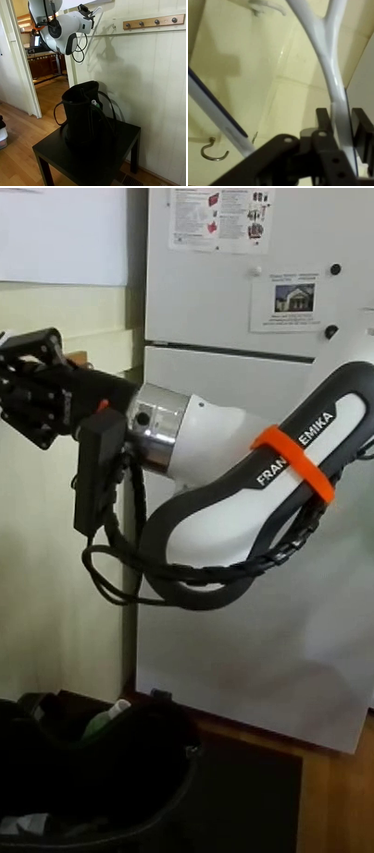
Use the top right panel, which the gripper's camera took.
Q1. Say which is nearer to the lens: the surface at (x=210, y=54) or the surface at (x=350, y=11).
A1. the surface at (x=210, y=54)

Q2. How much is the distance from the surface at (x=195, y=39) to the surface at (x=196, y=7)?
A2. 3.9 centimetres

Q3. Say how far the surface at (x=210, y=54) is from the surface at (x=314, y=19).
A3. 14.0 centimetres

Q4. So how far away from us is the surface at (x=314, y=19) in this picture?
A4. 14.8 centimetres

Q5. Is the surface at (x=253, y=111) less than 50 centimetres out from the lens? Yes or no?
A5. yes

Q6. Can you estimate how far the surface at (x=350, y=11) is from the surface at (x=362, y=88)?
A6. 9.7 centimetres

